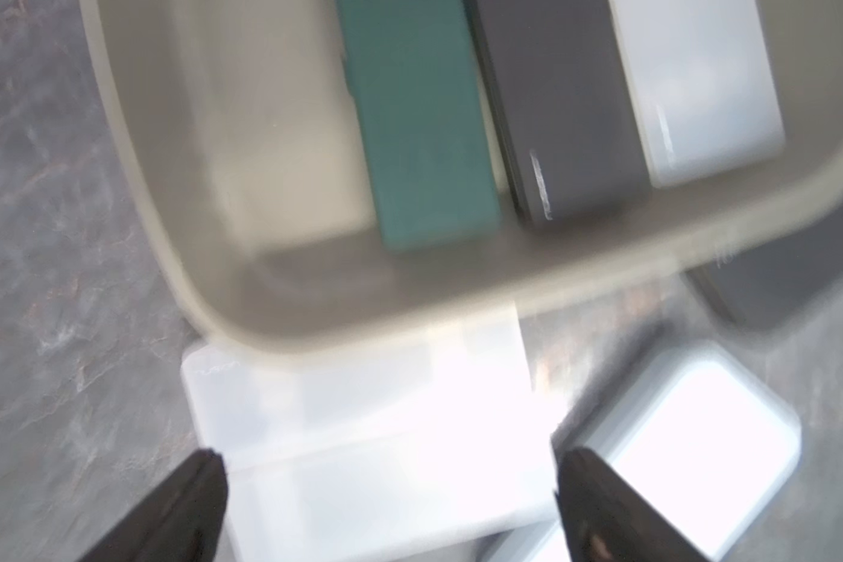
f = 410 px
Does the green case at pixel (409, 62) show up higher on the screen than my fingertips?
Yes.
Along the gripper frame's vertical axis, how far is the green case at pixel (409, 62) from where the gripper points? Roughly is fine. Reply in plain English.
The gripper's vertical error to the green case at pixel (409, 62), expressed in its own frame, is 0.07 meters up.
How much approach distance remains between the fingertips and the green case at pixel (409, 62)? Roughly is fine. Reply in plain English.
The approach-axis offset between the TCP and the green case at pixel (409, 62) is 0.17 meters.
